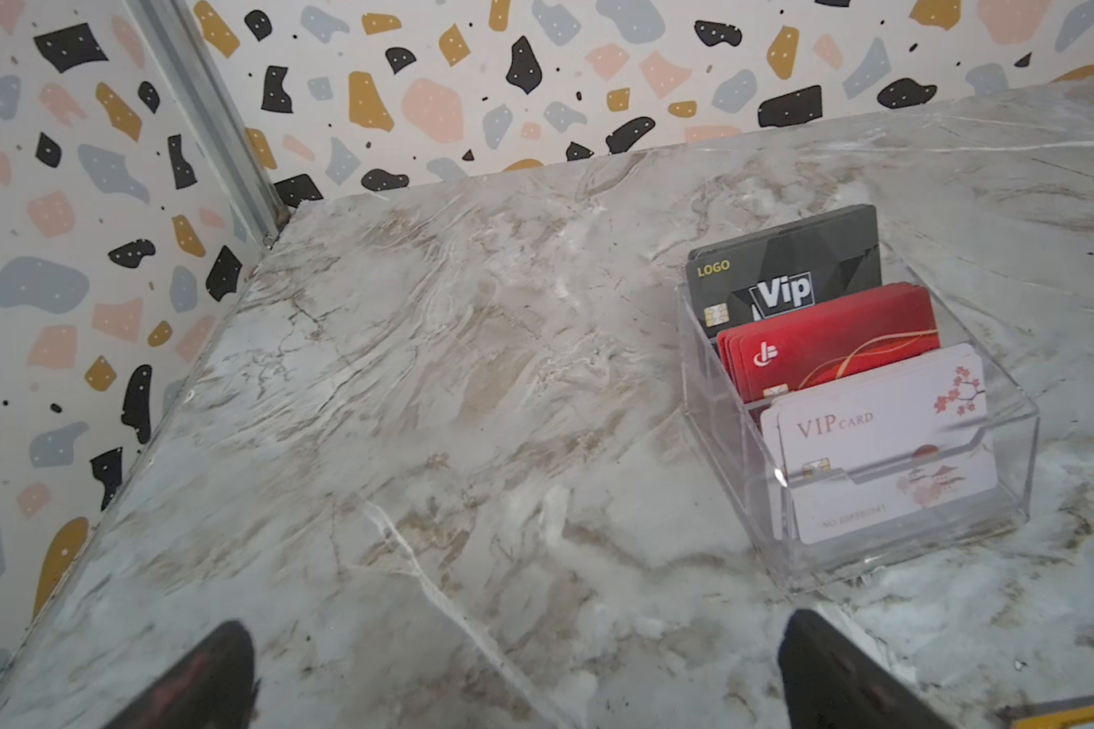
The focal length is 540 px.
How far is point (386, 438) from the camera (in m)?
0.31
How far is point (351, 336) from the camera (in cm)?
37.8
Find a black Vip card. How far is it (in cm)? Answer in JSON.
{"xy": [787, 275], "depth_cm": 25.1}
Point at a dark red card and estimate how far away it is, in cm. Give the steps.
Location: (835, 339)
Edges: (727, 371), (933, 312)
Apparent size = sqrt((933 - 727)^2 + (371 - 312)^2) = 214 px
Actual size ≈ 9.3 cm
Distance = focal length * actual size / apparent size = 540 * 9.3 / 214 = 23.5 cm
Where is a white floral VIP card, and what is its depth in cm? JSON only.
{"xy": [893, 449], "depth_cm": 21.2}
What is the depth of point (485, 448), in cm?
28.9
